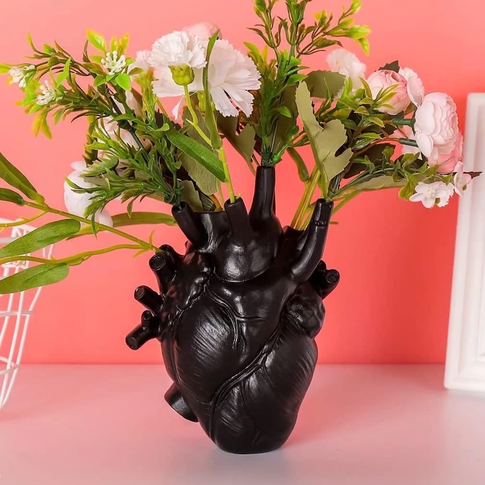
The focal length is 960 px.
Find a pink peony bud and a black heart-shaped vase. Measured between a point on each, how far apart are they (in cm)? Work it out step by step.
Pink peony bud: pixel (436, 125), depth ≈ 59.7 cm
Black heart-shaped vase: pixel (239, 318), depth ≈ 60.5 cm
Offset across the image ≈ 17.2 cm
Depth offset = 60.5 - 59.7 = 0.8 cm
Straight-line distance = √(offset across the image² + depth offset²) = √(17.2² + 0.8²) = 17.2 cm
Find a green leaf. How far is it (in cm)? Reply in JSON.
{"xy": [323, 139], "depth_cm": 59.9}
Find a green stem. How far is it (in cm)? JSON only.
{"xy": [96, 225], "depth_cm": 61.2}
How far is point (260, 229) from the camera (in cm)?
61.8
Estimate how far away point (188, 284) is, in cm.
61.7
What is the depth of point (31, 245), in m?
0.59
